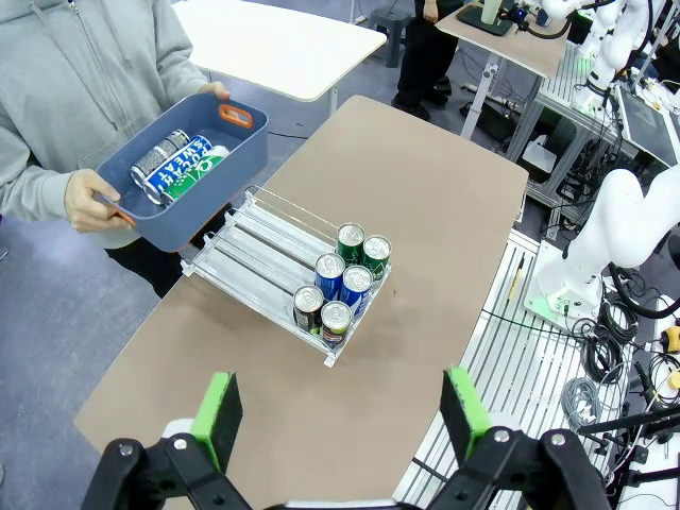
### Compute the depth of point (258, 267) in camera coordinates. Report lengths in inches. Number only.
31.6

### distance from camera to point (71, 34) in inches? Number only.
18.4

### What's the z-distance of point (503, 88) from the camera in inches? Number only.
109.9

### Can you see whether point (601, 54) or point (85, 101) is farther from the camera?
point (601, 54)

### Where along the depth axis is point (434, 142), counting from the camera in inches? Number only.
41.1

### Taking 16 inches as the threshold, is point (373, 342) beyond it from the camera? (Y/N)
Y.

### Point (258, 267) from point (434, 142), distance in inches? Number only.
24.1

